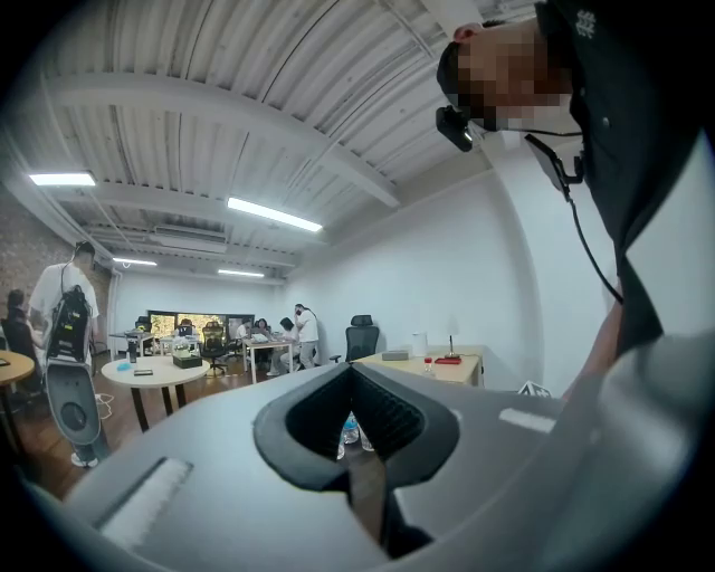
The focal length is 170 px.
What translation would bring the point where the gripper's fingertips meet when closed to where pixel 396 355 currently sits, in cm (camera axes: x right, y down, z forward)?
(38.2, 60.6, 129.4)

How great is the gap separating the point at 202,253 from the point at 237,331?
2.124 meters

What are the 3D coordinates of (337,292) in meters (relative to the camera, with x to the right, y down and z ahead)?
(-0.262, 0.189, 3.081)

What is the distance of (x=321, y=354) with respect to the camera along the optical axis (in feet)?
10.870

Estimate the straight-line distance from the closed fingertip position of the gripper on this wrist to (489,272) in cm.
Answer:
191.2

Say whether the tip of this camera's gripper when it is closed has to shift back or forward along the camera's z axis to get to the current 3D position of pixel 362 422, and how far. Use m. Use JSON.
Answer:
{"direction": "back", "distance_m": 0.023}

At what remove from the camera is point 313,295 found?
3666 mm

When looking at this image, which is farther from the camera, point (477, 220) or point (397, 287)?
point (397, 287)

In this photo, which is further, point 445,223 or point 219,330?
point 219,330

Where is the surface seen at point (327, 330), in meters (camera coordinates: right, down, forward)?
(-0.475, 0.945, 3.207)

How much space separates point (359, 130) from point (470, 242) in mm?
1652

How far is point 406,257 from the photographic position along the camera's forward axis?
214.9 cm

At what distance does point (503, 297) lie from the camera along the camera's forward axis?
131.1 cm

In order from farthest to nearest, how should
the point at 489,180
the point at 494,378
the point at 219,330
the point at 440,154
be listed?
the point at 219,330
the point at 440,154
the point at 489,180
the point at 494,378

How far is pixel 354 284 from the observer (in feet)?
9.134

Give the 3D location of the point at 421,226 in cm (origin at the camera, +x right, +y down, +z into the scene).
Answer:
(89.1, -71.5, 201.5)

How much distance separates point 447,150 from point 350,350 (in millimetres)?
2909

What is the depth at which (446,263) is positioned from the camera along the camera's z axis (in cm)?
176.4

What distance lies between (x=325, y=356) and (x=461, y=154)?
3.956 meters

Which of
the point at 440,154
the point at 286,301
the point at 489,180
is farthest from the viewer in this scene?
the point at 286,301

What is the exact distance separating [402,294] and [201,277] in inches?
186.99

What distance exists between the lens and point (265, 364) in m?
3.146

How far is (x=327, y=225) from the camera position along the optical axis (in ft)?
10.215

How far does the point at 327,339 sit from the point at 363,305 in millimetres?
1166

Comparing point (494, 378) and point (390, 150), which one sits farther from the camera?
point (390, 150)

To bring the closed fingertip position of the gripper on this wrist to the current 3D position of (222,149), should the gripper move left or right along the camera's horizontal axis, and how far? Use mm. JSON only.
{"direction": "left", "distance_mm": 1393}

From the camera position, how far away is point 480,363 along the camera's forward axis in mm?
1166
